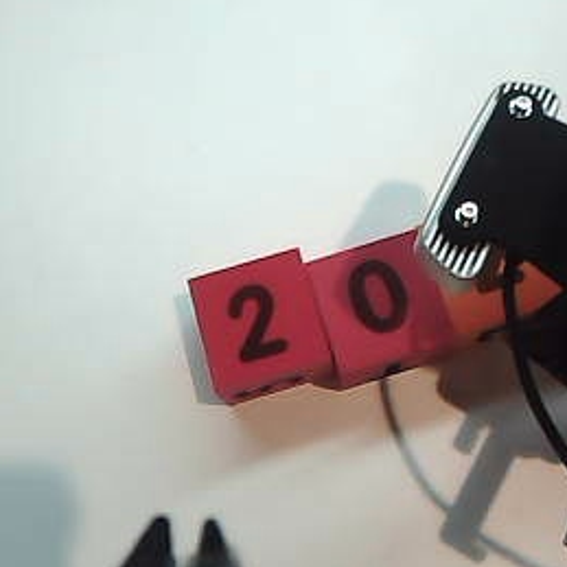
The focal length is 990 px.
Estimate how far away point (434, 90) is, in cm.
50.4
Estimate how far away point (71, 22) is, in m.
0.53
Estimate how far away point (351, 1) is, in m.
0.53
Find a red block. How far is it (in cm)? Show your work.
Position in the image: (257, 316)
Endpoints: (245, 266), (276, 387)
Size in the image = √((276 - 245)² + (387 - 266)²) = 125 px
True size ≈ 5.2 cm
Distance from the camera = focal length · true size / size in the image = 990 · 5.2 / 125 = 41.2 cm
